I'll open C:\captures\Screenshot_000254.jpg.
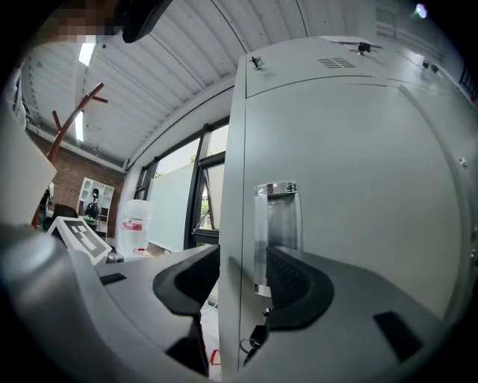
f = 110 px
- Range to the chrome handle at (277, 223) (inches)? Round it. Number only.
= 4
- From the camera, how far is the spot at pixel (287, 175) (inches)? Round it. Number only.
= 4
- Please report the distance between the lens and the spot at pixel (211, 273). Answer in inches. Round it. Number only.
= 3
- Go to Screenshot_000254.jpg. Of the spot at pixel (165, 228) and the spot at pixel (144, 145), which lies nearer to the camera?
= spot at pixel (165, 228)
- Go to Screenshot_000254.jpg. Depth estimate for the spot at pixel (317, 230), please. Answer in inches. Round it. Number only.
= 3
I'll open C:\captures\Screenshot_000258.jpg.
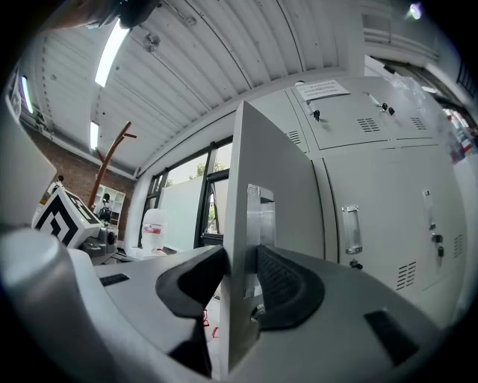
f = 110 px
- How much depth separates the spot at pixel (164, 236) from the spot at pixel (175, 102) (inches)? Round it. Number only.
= 10
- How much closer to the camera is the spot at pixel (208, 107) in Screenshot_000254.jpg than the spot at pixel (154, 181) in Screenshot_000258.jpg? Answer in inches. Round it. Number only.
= 65
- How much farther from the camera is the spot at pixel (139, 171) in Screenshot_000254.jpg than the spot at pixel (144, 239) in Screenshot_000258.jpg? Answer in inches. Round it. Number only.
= 63
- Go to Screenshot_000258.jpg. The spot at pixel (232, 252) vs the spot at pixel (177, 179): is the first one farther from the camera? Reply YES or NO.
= NO
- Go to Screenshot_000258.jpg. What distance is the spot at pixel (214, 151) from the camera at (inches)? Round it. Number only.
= 69
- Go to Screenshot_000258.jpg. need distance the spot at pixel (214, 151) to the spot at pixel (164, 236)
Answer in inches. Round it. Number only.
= 55
